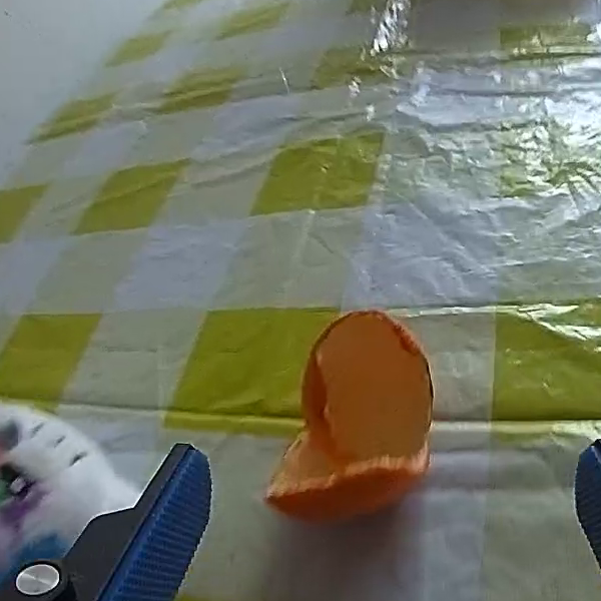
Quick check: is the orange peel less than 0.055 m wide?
yep

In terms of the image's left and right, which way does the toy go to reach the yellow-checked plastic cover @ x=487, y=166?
right

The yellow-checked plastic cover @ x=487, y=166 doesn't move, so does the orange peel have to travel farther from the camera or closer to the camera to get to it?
farther

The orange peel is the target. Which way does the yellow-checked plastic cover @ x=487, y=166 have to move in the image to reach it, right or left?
left

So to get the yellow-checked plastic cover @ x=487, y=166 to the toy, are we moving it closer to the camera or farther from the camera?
closer

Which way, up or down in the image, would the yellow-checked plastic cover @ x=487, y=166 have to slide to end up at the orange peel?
down

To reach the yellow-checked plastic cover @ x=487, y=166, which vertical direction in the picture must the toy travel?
up

